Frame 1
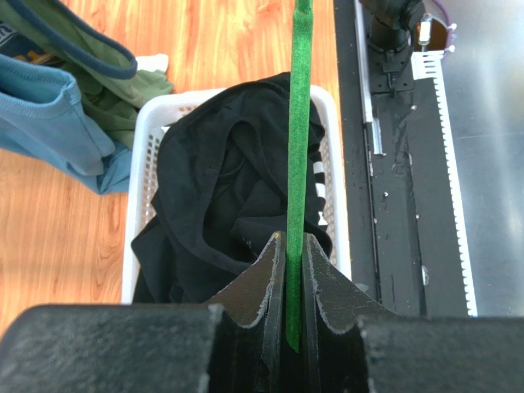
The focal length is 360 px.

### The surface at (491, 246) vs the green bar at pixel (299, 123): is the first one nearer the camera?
No.

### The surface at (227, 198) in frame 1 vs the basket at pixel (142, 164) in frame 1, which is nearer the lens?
surface at (227, 198) in frame 1

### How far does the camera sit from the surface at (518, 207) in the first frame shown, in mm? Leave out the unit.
479

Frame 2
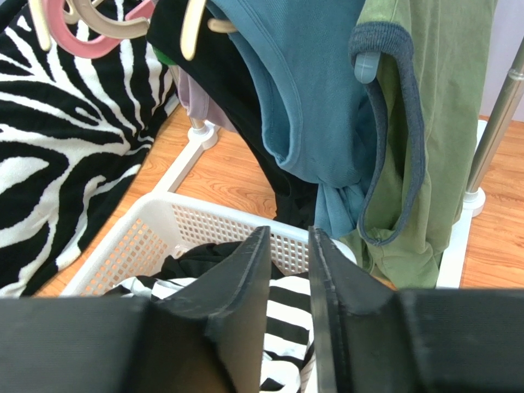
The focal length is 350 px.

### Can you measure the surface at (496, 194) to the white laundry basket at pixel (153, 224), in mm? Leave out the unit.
565

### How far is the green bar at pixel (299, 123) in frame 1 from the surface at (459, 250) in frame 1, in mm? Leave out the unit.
463

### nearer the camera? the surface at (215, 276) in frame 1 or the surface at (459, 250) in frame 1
surface at (215, 276) in frame 1

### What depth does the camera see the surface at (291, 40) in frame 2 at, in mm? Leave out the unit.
296

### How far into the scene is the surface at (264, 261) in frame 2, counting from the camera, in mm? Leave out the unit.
125

